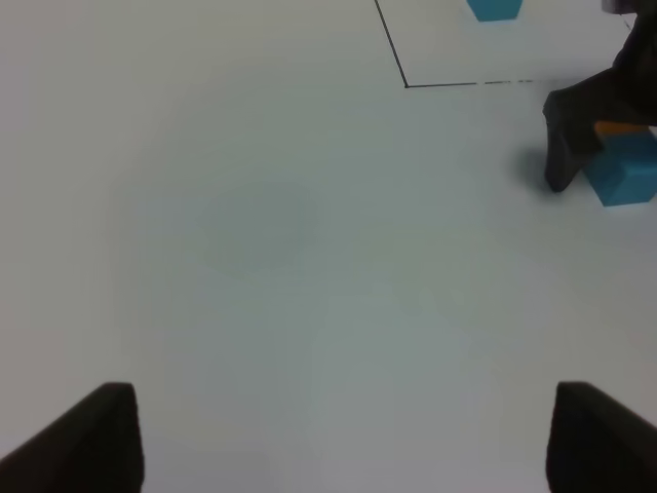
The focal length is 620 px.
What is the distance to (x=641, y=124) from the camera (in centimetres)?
40.6

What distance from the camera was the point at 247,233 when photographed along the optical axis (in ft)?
1.340

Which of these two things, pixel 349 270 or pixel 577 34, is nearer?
pixel 349 270

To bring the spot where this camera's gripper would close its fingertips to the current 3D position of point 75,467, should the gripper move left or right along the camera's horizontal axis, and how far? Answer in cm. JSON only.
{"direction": "left", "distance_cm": 4.4}

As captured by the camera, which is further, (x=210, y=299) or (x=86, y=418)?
(x=210, y=299)

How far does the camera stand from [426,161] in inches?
18.25

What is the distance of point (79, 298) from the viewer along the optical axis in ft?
1.203

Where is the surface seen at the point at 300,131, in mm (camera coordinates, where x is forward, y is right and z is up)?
(470, -26, 89)

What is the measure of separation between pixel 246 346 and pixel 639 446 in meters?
0.283

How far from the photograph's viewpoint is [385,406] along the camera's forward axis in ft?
1.135

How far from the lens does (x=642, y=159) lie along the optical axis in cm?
42.9

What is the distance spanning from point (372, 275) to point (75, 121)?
0.245m

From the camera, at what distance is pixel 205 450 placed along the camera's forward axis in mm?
322

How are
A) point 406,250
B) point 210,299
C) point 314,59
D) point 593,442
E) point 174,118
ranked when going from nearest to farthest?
point 593,442, point 210,299, point 406,250, point 174,118, point 314,59

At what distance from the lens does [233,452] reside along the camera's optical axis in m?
0.322

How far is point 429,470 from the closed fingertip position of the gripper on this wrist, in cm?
22.5

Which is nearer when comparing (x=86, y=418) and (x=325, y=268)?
(x=86, y=418)

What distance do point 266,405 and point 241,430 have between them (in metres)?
0.019

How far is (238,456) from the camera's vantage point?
1.055 feet

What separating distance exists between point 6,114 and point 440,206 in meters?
0.318

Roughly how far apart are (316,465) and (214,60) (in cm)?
33.7

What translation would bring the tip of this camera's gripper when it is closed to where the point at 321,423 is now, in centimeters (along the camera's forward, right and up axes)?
(21.2, -1.0, -6.3)

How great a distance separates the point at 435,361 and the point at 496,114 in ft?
0.757

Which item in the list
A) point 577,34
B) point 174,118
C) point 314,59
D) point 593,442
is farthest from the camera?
point 577,34

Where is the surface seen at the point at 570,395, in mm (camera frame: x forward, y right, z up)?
(114, 43, -26)

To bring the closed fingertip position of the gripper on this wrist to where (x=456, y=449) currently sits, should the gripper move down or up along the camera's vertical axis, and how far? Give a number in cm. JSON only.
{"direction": "down", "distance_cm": 7.6}

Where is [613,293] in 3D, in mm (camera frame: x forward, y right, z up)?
(408, 181, -28)
